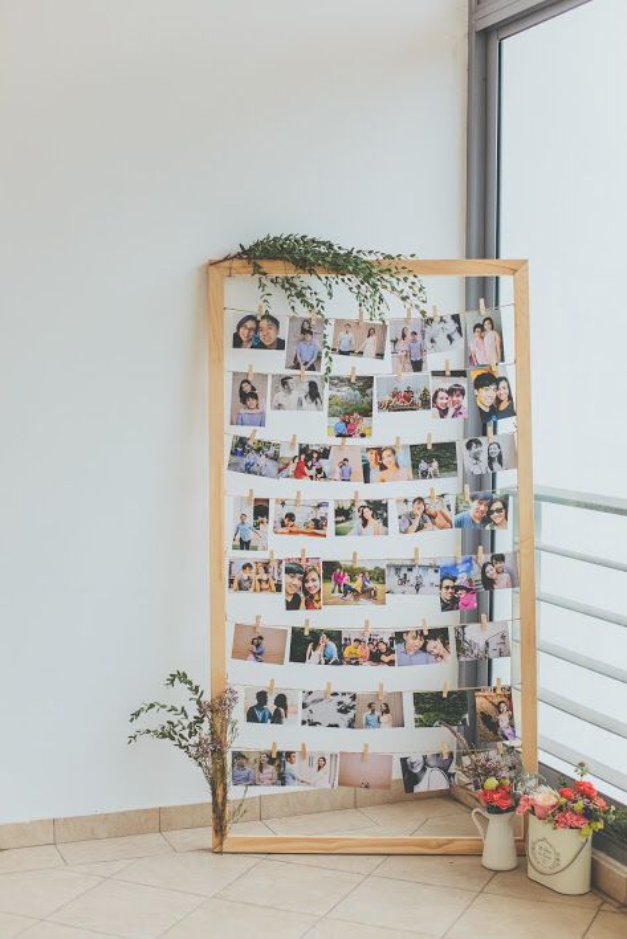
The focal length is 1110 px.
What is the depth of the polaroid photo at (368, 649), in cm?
318.2
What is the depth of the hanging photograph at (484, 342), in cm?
315.0
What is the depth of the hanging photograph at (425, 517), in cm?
318.2
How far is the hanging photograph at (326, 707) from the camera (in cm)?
318.9
